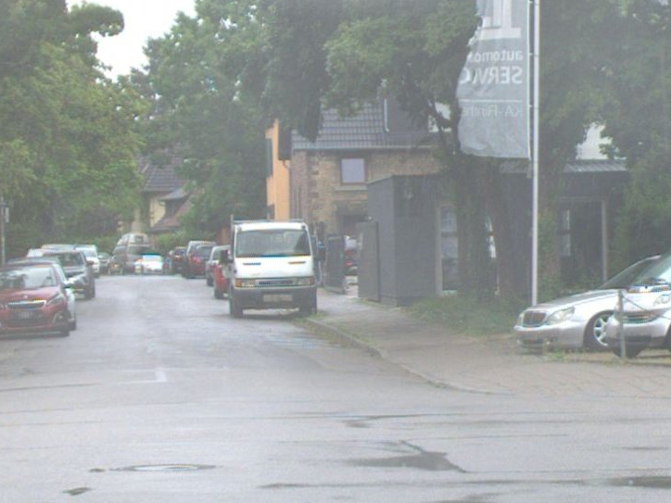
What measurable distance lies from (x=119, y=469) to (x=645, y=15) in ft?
103

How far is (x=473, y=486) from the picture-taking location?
19727 mm

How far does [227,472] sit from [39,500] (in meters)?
2.21

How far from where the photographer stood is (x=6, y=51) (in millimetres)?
60160

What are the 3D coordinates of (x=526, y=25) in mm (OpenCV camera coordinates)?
(2947, -3470, 49003)

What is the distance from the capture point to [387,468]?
70.9 feet

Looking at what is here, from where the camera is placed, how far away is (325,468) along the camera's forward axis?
2170 centimetres

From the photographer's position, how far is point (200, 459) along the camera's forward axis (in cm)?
2282

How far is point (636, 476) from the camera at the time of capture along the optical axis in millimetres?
20435

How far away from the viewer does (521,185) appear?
60140mm

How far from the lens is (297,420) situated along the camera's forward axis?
27.6 metres

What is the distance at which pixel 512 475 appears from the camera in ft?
67.0

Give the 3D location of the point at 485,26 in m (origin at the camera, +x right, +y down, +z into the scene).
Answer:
(2.44, -3.64, 51.66)

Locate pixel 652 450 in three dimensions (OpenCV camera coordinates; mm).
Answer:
(2283, 1425, 22887)
